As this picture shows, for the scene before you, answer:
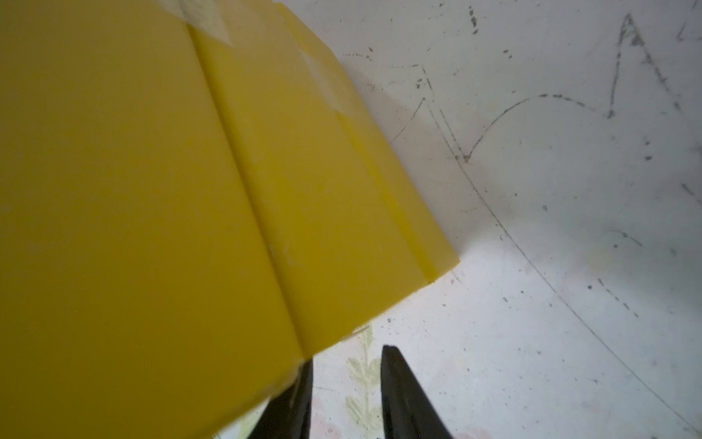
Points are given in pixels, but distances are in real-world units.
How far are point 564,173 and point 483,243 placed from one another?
0.058 m

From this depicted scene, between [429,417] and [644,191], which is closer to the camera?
[429,417]

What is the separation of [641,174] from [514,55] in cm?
9.3

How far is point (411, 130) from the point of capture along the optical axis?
200 mm

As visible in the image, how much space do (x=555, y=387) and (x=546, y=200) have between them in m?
0.099

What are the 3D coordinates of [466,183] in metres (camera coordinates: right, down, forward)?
(0.079, -0.023, 0.178)

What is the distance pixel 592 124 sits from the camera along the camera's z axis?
14.5cm

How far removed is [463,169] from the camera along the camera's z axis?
180 millimetres

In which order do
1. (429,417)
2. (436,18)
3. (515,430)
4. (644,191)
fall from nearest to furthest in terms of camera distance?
(429,417)
(644,191)
(515,430)
(436,18)

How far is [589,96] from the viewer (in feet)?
0.478

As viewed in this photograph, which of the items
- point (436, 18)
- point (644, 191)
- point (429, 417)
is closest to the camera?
point (429, 417)

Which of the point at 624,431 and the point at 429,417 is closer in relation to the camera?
the point at 429,417

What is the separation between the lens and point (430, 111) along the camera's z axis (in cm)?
19.3

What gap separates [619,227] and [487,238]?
0.061 m

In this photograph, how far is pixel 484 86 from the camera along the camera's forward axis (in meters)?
0.174

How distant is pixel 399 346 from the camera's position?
0.201 m

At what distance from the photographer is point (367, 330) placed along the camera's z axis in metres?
0.216

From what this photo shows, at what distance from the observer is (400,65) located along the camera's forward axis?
0.678ft

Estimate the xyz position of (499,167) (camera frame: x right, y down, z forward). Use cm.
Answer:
(9.6, -3.1, 16.8)

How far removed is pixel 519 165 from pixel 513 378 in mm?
122

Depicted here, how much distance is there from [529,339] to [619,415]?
0.150 feet

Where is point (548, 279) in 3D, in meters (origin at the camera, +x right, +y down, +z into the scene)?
(0.115, 0.033, 0.154)

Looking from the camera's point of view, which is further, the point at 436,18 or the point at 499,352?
the point at 436,18
